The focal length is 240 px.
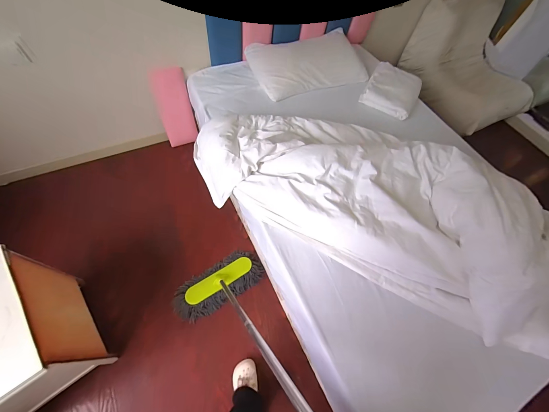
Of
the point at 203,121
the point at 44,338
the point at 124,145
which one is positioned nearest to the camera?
the point at 44,338

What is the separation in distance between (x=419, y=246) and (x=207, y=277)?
989mm

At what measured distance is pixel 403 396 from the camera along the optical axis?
0.773 m

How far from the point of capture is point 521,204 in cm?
80.2

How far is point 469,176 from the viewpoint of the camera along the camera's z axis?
0.879 meters

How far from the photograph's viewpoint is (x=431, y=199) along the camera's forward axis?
952 mm

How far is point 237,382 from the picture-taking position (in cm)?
104.2

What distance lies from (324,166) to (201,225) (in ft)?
2.993

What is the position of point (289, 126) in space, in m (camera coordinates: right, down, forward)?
(0.073, -0.371, 1.146)

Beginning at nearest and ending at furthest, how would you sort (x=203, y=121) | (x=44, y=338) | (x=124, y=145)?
1. (x=44, y=338)
2. (x=203, y=121)
3. (x=124, y=145)

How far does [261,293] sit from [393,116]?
3.890ft

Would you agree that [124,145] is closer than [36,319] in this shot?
No

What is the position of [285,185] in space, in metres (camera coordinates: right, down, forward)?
(0.042, -0.079, 0.926)

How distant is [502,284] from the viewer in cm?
76.1

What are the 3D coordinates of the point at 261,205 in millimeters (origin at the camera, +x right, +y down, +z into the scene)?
(-53, -2, 967)

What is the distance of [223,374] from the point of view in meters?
1.101

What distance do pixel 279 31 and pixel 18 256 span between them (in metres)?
1.596

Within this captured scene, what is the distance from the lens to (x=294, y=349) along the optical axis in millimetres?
1154

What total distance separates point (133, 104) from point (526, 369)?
2.589 meters

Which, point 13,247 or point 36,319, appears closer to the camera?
point 36,319

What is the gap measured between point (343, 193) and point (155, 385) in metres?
1.174

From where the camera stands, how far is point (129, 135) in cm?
201.9

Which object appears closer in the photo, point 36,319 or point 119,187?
point 36,319
